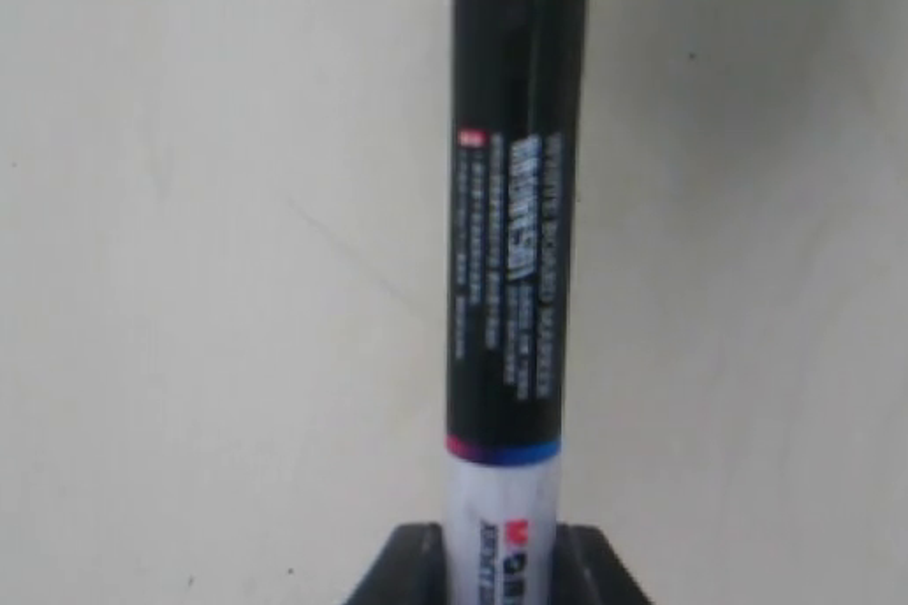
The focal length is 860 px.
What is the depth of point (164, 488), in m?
0.190
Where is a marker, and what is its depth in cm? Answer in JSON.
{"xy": [518, 25], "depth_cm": 8.4}
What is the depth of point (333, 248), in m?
0.157
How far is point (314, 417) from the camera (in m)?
0.168
